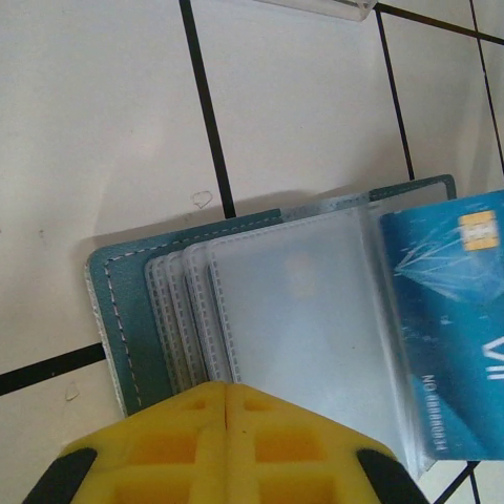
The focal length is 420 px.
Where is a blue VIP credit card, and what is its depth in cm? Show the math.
Position in the image: (458, 305)
Edges: (463, 198), (463, 459)
Apparent size = 459 - 198 = 261 px
Physical size ≈ 8.3 cm
Distance = focal length × physical size / apparent size = 420 × 8.3 / 261 = 13.4 cm
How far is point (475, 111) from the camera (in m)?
0.217
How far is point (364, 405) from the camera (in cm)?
12.1
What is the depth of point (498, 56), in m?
0.243
